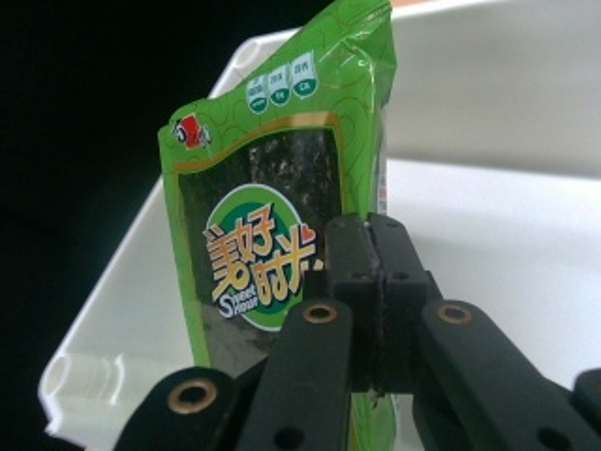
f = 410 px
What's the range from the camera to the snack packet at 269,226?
About 5.5 inches.

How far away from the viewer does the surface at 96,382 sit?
Close to 7.2 inches.

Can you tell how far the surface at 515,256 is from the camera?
It's about 6.2 inches away.

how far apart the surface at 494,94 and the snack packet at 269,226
~3.9 inches

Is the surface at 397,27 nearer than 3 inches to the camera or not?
No.

